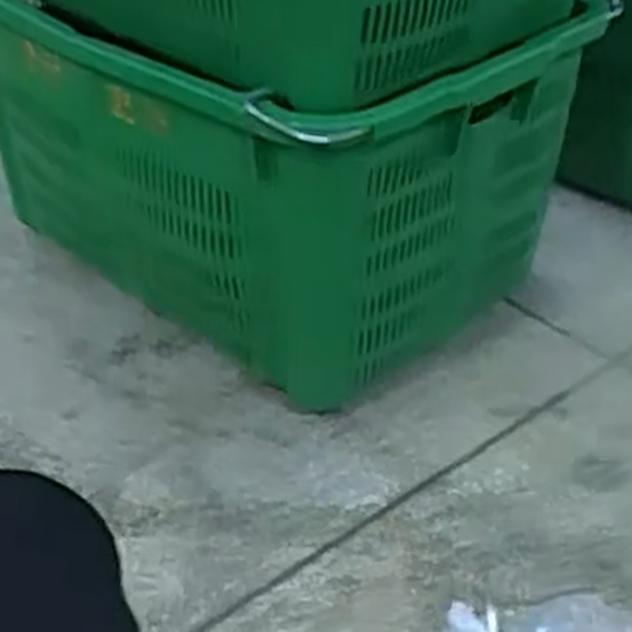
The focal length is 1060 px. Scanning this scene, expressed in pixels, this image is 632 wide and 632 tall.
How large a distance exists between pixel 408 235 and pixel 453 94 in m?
0.143

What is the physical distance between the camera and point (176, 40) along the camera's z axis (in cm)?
109.2

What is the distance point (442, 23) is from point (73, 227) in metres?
0.549

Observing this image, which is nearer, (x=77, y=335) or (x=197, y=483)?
(x=197, y=483)

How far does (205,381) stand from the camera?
1.165 meters

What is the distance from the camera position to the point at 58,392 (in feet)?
3.917

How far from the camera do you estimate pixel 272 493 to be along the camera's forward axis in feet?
3.394

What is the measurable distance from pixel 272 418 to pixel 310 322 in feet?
0.380

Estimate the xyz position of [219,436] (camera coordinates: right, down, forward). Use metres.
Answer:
(-0.102, 0.126, 1.109)

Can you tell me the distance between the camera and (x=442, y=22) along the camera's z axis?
0.984 m

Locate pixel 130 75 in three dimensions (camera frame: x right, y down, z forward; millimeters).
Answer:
(-183, -237, 1039)

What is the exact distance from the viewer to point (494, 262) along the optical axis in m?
1.209

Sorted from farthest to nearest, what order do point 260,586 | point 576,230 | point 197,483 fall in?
point 576,230 → point 197,483 → point 260,586

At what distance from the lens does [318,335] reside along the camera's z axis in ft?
3.627

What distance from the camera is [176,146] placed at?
103.2 cm

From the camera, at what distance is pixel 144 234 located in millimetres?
1138

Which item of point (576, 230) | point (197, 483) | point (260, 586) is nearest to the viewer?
point (260, 586)

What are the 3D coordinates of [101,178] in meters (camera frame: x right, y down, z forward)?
(-0.233, -0.150, 1.146)

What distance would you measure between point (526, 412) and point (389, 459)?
17.5cm

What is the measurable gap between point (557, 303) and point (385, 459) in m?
0.377

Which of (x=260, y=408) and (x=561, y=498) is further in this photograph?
(x=260, y=408)

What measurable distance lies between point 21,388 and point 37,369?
4.0cm

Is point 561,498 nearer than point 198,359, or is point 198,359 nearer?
point 561,498
